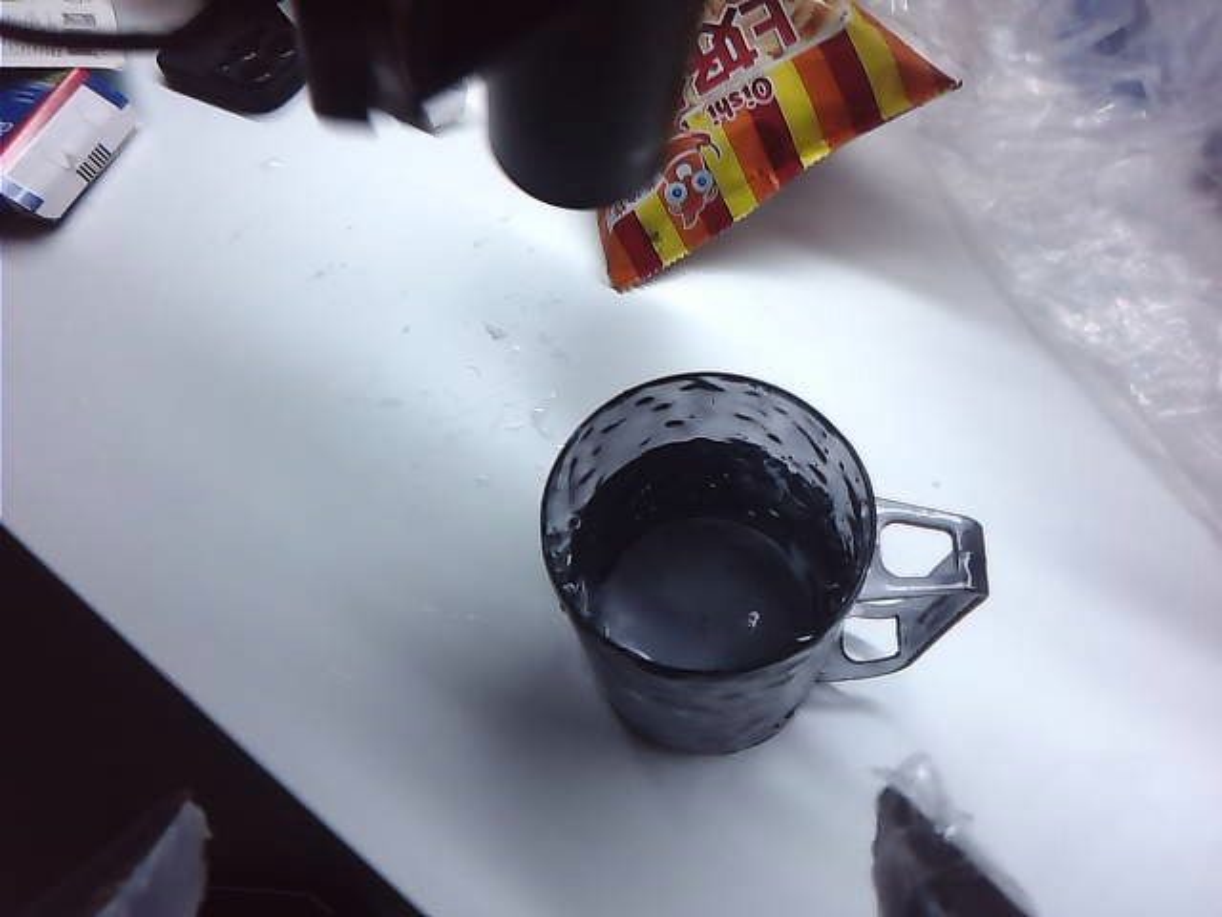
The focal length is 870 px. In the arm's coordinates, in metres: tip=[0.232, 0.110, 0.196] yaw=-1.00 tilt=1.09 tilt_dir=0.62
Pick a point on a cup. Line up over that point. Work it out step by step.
Cup: at (715, 516)
Going straight down, the gripper lands at: (641, 907)
Offset right in the image ≈ 0.024 m
Offset up in the image ≈ 0.109 m
Image right, in the arm's axes = (cos(yaw), sin(yaw)) = (cos(-1.00), sin(-1.00)) = (0.540, -0.841)
Image up, in the arm's axes = (-sin(yaw), cos(yaw)) = (0.841, 0.540)
Move = offset right × image right + offset up × image up = 0.024 × (0.540, -0.841) + 0.109 × (0.841, 0.540) = (0.105, 0.039) m
Goal = tip + move = (0.232, 0.110) + (0.105, 0.039) = (0.337, 0.149) m
Distance to move = √(0.105² + 0.039²) = 0.112 m
Already lined up (within 0.02 m)? 0.112 ≥ 0.02, so no
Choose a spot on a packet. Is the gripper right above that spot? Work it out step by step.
Packet: at (795, 77)
Going straight down, the gripper lands at: (641, 907)
Offset right in the image ≈ 0.057 m
Offset up in the image ≈ 0.274 m
Image right, in the arm's axes = (cos(yaw), sin(yaw)) = (cos(-1.00), sin(-1.00)) = (0.540, -0.841)
Image up, in the arm's axes = (-sin(yaw), cos(yaw)) = (0.841, 0.540)
Move = offset right × image right + offset up × image up = 0.057 × (0.540, -0.841) + 0.274 × (0.841, 0.540) = (0.261, 0.100) m
Goal = tip + move = (0.232, 0.110) + (0.261, 0.100) = (0.493, 0.210) m
Distance to move = √(0.261² + 0.100²) = 0.280 m
Lined up (within 0.02 m)? 0.280 ≥ 0.02, so no
